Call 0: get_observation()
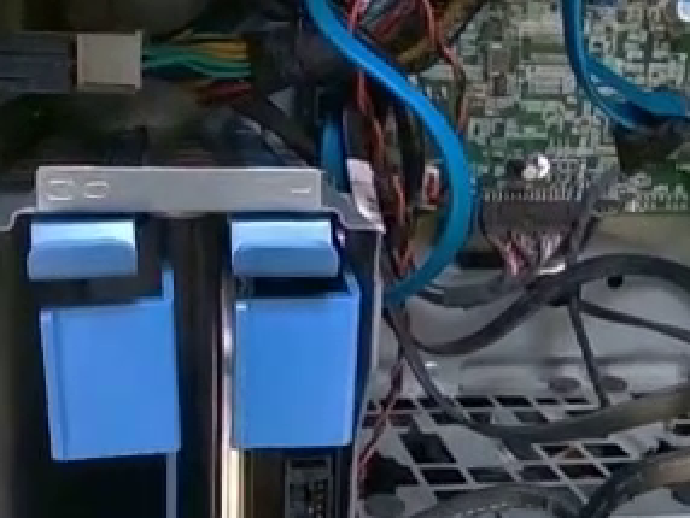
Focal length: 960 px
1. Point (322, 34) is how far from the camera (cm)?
around 18.3 cm
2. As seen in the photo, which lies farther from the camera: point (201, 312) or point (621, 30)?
point (621, 30)
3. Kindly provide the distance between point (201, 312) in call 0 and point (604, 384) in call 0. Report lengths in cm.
around 20.0 cm
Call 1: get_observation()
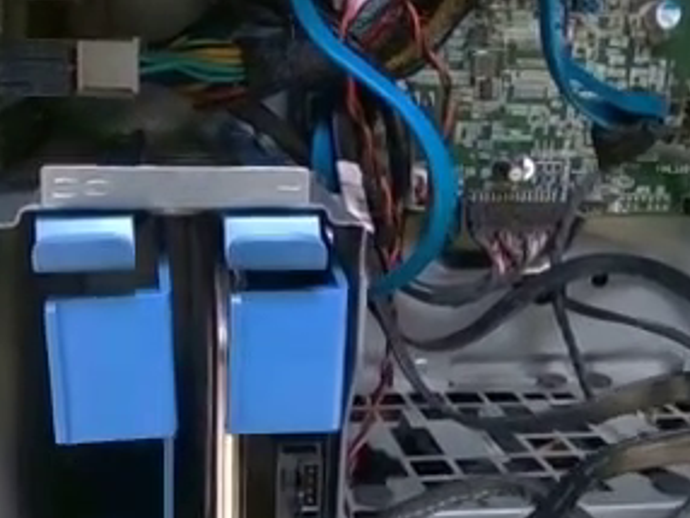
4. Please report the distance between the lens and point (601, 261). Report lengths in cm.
around 32.5 cm
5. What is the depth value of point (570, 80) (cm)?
around 30.8 cm
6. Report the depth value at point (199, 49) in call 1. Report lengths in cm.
around 22.8 cm
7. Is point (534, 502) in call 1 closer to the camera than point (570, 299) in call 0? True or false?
true
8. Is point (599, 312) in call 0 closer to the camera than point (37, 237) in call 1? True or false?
false
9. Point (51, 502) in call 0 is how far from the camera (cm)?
around 27.1 cm
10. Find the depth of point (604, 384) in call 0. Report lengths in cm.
around 32.6 cm
